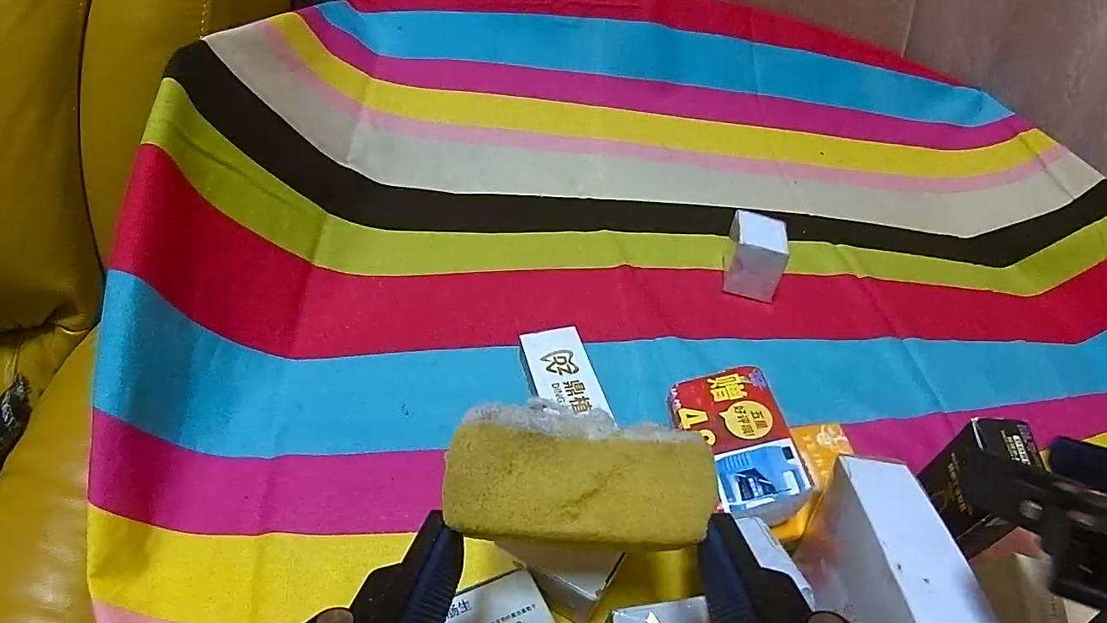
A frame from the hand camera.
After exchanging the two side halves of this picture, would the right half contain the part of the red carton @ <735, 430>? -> No
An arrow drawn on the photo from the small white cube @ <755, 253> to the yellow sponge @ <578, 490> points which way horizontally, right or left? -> Left
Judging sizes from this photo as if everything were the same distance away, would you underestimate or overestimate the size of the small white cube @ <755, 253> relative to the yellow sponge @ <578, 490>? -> Underestimate
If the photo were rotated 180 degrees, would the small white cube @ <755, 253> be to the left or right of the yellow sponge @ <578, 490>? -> Left
